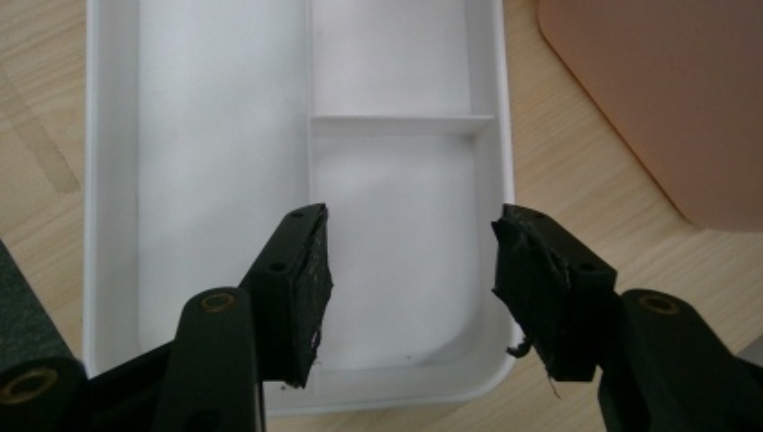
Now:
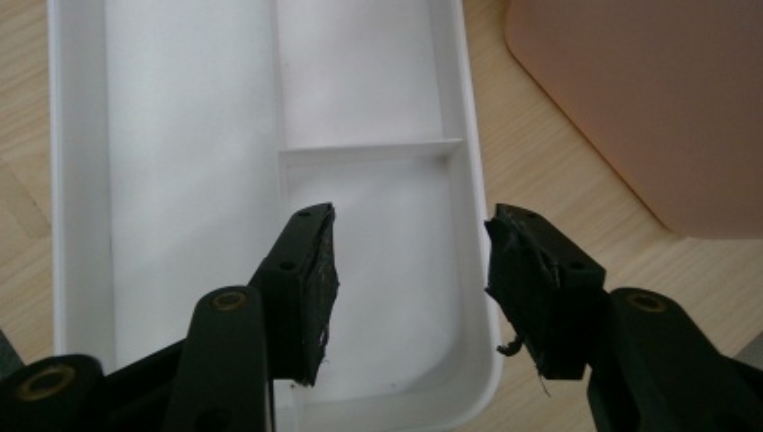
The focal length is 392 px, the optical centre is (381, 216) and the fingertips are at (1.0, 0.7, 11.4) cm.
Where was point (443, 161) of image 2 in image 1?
[470, 139]
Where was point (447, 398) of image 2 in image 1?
[462, 372]
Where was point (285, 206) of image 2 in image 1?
[311, 176]
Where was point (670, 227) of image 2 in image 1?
[689, 219]
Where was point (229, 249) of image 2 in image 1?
[253, 218]
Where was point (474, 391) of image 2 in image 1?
[489, 367]
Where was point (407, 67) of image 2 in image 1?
[439, 41]
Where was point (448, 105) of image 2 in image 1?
[479, 82]
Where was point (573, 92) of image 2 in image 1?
[604, 77]
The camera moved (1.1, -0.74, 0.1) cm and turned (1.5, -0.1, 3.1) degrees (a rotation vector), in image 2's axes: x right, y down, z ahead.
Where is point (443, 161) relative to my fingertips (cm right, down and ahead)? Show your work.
Same point in image 1: (470, 139)
Lens distortion: small
Corrected for the turn = (470, 139) rotated by (-1.5, 0.1, -3.1) degrees = (466, 145)
Shift in x = 466 - 443 = 23 px
Pixels from centre = 466 - 381 = 85 px
Depth = (focal length * move right - pixels from centre * move ahead) / shift = (392 * 1.1 - 85 * 0.1) / 23 = (431.2 - 8.5) / 23 = 422.7 / 23 = 18.4 cm
Right of the camera = (x - centre x) * depth / focal length = (443 - 381) * 18.4 / 392 = 2.9 cm
Down from the camera = (y - centre y) * depth / focal length = (161 - 216) * 18.4 / 392 = -2.6 cm
Offset = (right, down, depth) - fingertips = (2.9, -2.6, 18.4) - (1.0, 0.7, 11.4) = (1.9, -3.3, 7.0) cm
Between the fingers? no
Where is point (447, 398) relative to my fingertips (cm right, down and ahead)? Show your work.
Same point in image 1: (462, 372)
Lens distortion: small
Corrected for the turn = (462, 372) rotated by (-1.5, 0.1, -3.1) degrees = (472, 379)
Shift in x = 472 - 447 = 25 px
Pixels from centre = 472 - 381 = 91 px
Depth = (focal length * move right - pixels from centre * move ahead) / shift = (392 * 1.1 - 91 * 0.1) / 25 = (431.2 - 9.1) / 25 = 422.1 / 25 = 16.9 cm
Right of the camera = (x - centre x) * depth / focal length = (447 - 381) * 16.9 / 392 = 2.8 cm
Down from the camera = (y - centre y) * depth / focal length = (398 - 216) * 16.9 / 392 = 7.8 cm
Offset = (right, down, depth) - fingertips = (2.8, 7.8, 16.9) - (1.0, 0.7, 11.4) = (1.8, 7.1, 5.5) cm
Between the fingers? no
